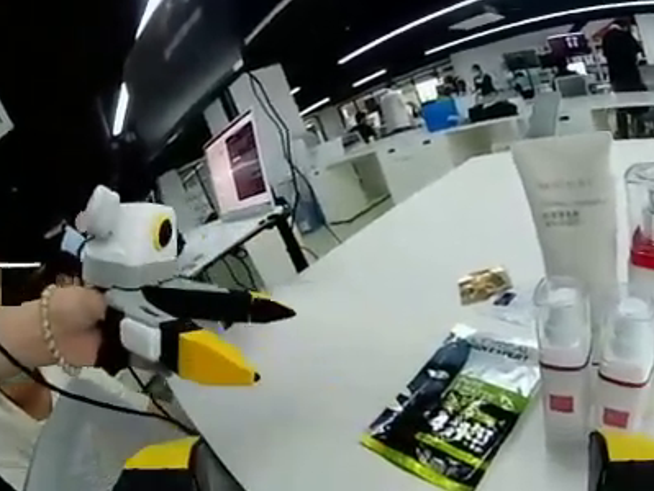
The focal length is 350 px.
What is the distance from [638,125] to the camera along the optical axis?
211.3cm

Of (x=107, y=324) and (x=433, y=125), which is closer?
(x=107, y=324)

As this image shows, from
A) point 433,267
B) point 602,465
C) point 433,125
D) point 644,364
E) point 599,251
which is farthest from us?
point 433,125

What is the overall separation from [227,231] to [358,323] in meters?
0.54

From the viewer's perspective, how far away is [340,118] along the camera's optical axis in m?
5.81

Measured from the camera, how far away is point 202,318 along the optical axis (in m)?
0.30

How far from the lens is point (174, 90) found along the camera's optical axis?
75.6 centimetres

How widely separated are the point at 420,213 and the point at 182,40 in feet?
2.33

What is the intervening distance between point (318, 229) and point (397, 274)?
3669 mm

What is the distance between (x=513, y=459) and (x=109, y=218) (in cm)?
34.0

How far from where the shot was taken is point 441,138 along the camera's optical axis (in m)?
2.59

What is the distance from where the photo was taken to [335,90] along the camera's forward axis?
5693 mm

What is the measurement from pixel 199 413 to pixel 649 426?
493 mm

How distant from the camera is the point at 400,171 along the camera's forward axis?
3052mm

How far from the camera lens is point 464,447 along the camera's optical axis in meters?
0.20

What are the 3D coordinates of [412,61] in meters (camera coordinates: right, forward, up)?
(1.307, 5.330, 3.266)

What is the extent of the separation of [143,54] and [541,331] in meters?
1.11

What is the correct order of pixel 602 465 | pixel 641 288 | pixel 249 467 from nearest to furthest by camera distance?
pixel 602 465
pixel 641 288
pixel 249 467

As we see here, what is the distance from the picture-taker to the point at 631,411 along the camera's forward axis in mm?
108

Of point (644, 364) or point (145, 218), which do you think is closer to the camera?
point (644, 364)

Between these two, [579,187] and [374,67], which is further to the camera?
[374,67]

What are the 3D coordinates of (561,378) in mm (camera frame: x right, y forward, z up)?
(121, 141, -69)

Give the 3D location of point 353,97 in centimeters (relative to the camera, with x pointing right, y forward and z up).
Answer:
(35.6, 568.9, 260.3)
